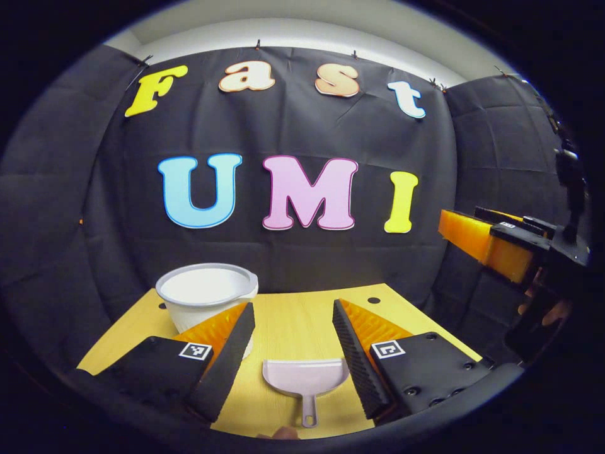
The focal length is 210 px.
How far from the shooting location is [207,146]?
0.508m

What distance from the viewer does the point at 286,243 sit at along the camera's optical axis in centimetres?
68.5

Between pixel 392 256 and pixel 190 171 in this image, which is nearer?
pixel 190 171

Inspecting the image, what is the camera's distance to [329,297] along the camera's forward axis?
77.4 centimetres

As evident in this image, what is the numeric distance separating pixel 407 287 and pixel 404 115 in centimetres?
87.7

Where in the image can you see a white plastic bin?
(205, 297)

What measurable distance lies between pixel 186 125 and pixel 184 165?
145mm

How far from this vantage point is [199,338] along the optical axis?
8.1 centimetres

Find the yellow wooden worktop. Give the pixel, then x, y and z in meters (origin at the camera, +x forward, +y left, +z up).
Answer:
[290, 328], at (0.589, 0.034, -0.379)

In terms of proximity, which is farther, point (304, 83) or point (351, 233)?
point (351, 233)

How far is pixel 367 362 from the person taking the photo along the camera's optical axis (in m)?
0.067

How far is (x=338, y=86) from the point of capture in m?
0.505

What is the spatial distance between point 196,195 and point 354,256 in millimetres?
612

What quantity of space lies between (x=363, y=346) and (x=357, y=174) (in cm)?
67.4

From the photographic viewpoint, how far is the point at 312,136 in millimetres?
557

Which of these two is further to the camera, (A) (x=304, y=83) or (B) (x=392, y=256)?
(B) (x=392, y=256)

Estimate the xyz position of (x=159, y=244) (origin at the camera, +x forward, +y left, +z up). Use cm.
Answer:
(57.1, 49.7, -6.9)

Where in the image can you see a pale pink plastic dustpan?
(305, 378)

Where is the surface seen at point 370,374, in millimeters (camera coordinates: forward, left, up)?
(58, -30, -69)

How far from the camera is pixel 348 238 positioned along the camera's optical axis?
72.2cm
